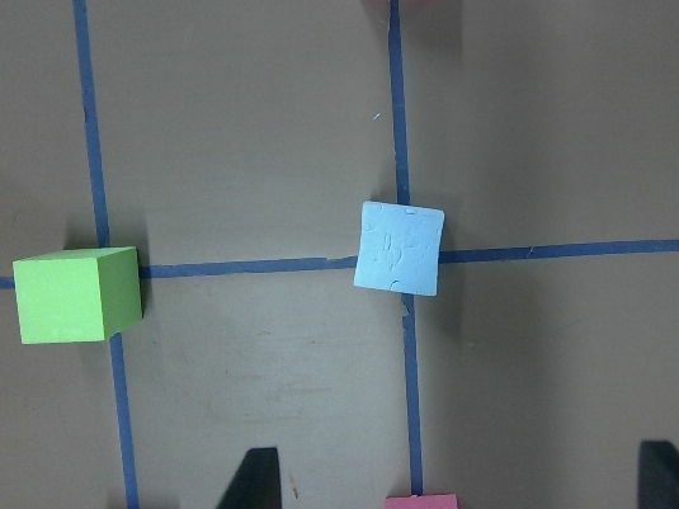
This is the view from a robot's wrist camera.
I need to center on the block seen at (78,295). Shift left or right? left
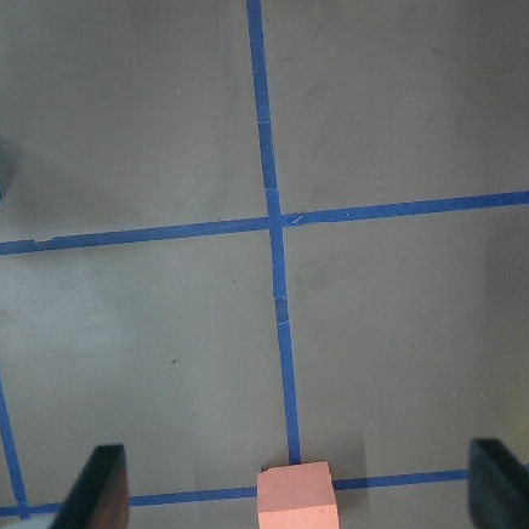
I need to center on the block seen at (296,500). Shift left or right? right
